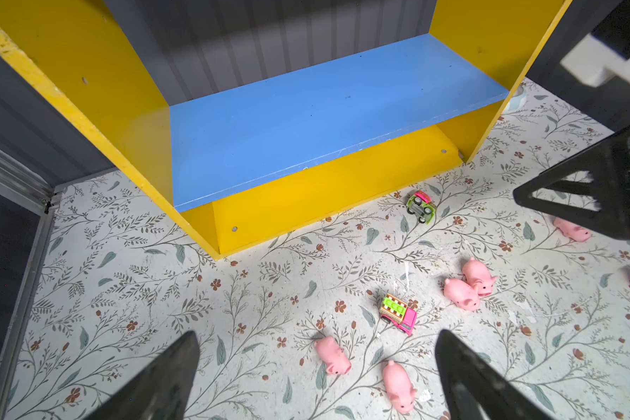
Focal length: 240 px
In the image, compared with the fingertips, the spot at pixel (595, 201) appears higher.
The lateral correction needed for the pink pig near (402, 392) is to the right.
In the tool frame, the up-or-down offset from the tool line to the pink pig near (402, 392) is 209 mm down.
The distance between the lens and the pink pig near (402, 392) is 271 mm.
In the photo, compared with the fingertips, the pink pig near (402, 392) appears lower.
